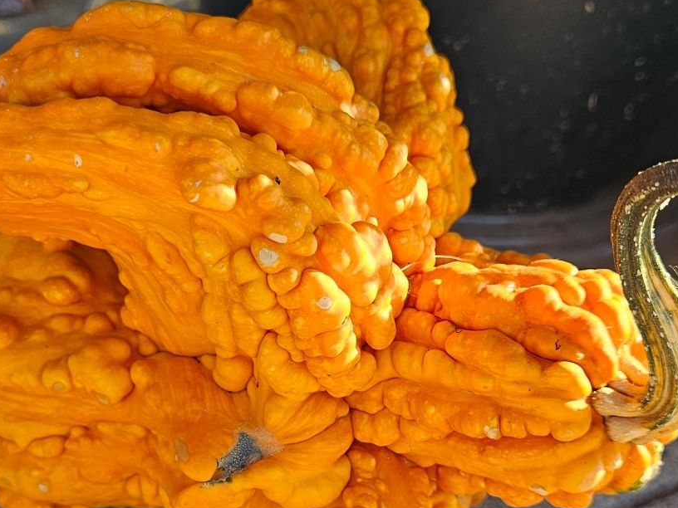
Input: How far does the gourd stem at column 657, row 303 lie from the point of view of this shot, in millimetres? Roughly is fine.
Output: ~355 millimetres.
Input: Which of the orange warty gourd and the point at column 600, row 13 is at the greater distance from the camera?
Output: The point at column 600, row 13.
Input: distance from the orange warty gourd at column 277, row 338 to the point at column 10, row 283, in millimetres? Roughly is fine.
Output: ~109 millimetres.
Input: Measure the straight-line distance from the gourd stem at column 657, row 303 to the point at column 600, row 13. (Unit: millimetres) Roughly is fine.
Output: ~257 millimetres.
Input: The point at column 10, row 283 — depth, in millimetres? Roughly is fine.
Output: ~464 millimetres.
